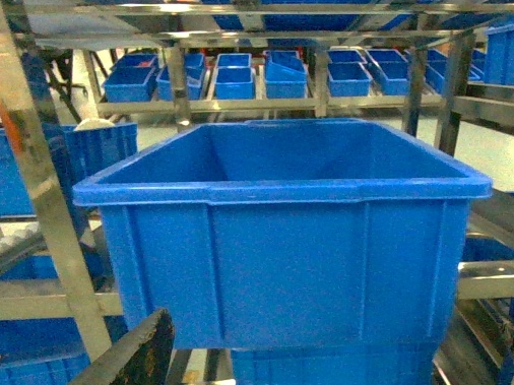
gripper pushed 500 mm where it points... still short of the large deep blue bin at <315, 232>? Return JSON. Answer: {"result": false}
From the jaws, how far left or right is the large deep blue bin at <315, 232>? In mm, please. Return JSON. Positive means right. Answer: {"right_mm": -3}
